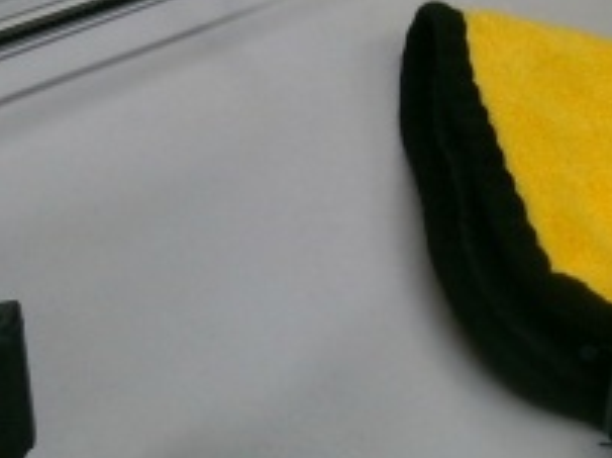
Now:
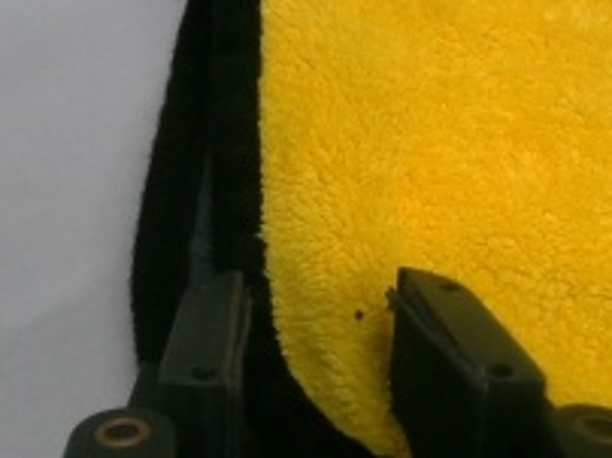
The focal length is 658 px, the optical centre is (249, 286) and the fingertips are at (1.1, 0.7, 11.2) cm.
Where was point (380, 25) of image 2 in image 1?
[548, 99]
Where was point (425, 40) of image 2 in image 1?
[577, 109]
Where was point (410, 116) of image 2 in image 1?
[581, 152]
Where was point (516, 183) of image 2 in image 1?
out of view
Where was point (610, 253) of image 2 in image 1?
out of view
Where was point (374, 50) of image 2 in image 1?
[549, 112]
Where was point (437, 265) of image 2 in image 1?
out of view
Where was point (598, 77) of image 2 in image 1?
out of view
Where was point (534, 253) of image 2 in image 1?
out of view
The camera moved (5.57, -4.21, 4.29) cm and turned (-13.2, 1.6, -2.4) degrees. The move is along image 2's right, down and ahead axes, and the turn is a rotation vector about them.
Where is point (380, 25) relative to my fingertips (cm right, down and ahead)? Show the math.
Same point in image 1: (548, 99)
Lens distortion: small
With the camera's turn undone = (548, 99) rotated by (13.2, -1.6, 2.4) degrees = (565, -62)
Disparity in x = 565 - 380 = 185 px
Pixels from centre = 565 - 249 = 316 px
Depth = (focal length · move right - pixels from centre · move ahead) / disparity = (658 · 5.57 - 316 · 4.29) / 185 = (3665.06 - 1355.64) / 185 = 2309.42 / 185 = 12.5 cm
Right of the camera = (x - centre x) · depth / focal length = (380 - 249) · 12.5 / 658 = 2.5 cm
Down from the camera = (y - centre y) · depth / focal length = (25 - 286) · 12.5 / 658 = -5.0 cm
From the fingertips = (right, down, depth) - fingertips = (2.5, -5.0, 12.5) - (1.1, 0.7, 11.2) = (1.4, -5.7, 1.3) cm
Between the fingers? no
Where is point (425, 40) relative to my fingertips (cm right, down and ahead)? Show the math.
Same point in image 1: (577, 109)
Lens distortion: small
With the camera's turn undone = (577, 109) rotated by (13.2, -1.6, 2.4) degrees = (594, -48)
Disparity in x = 594 - 425 = 169 px
Pixels from centre = 594 - 249 = 345 px
Depth = (focal length · move right - pixels from centre · move ahead) / disparity = (658 · 5.57 - 345 · 4.29) / 169 = (3665.06 - 1480.05) / 169 = 2185.01 / 169 = 12.9 cm
Right of the camera = (x - centre x) · depth / focal length = (425 - 249) · 12.9 / 658 = 3.5 cm
Down from the camera = (y - centre y) · depth / focal length = (40 - 286) · 12.9 / 658 = -4.8 cm
From the fingertips = (right, down, depth) - fingertips = (3.5, -4.8, 12.9) - (1.1, 0.7, 11.2) = (2.4, -5.5, 1.7) cm
Between the fingers? no
